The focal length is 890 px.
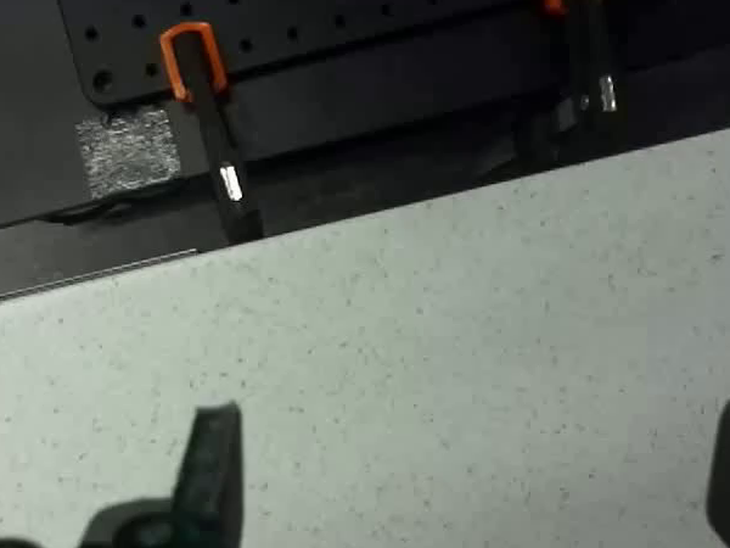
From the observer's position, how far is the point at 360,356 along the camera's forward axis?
0.356 meters

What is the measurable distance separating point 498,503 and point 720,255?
0.443 ft

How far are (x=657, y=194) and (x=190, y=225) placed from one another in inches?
32.77

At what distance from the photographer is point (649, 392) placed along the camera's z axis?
369 mm

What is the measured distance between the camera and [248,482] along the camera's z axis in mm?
349

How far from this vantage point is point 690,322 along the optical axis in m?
0.372

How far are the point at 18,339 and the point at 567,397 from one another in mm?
220

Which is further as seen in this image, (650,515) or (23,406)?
(650,515)

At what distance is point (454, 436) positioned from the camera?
359 millimetres

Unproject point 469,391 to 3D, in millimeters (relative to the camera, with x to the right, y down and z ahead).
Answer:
(41, 47, 361)

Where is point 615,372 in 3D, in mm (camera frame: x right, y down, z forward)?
(101, 40, 368)

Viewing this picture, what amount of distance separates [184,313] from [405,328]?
0.088 meters

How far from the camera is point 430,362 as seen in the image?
1.178 feet

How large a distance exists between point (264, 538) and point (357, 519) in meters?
0.038

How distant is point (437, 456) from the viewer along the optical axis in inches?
14.11

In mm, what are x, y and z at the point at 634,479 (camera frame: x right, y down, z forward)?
(109, 84, 367)

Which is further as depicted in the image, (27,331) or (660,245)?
(660,245)

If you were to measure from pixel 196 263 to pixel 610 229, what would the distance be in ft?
0.546

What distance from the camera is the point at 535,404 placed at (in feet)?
1.193

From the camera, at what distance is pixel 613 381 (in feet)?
1.205
